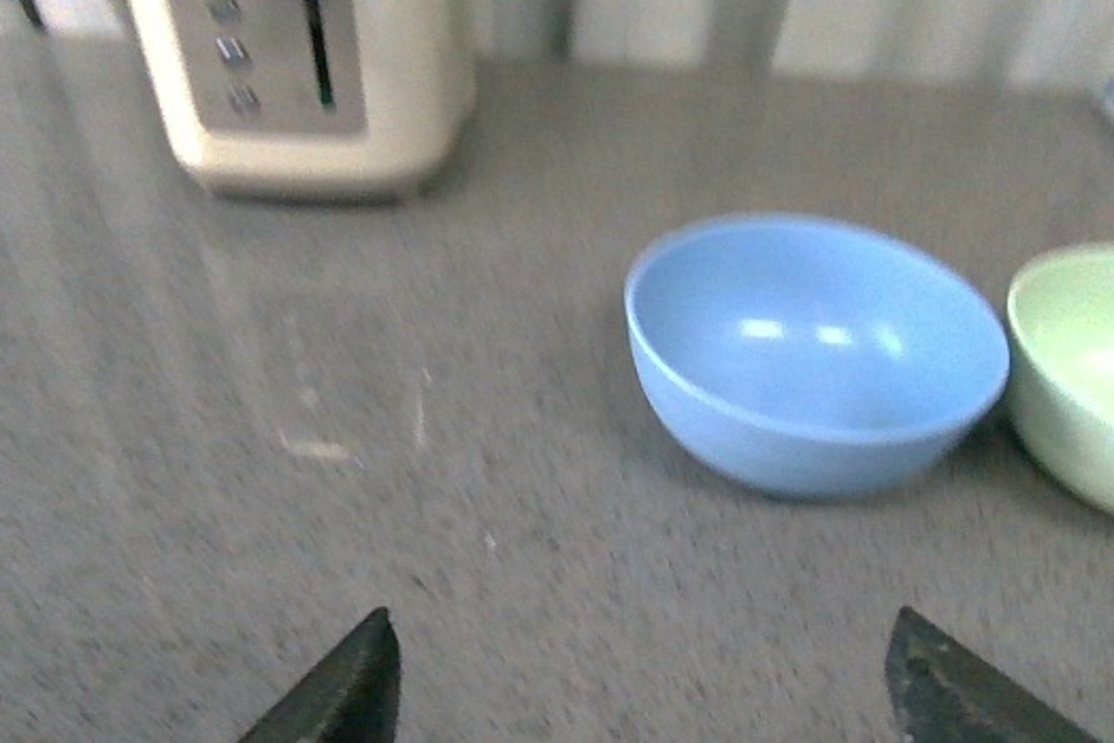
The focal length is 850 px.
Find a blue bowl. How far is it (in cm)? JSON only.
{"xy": [818, 360], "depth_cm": 35.3}
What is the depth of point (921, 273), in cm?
32.9
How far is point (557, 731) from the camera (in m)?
0.241
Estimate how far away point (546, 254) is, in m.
0.434
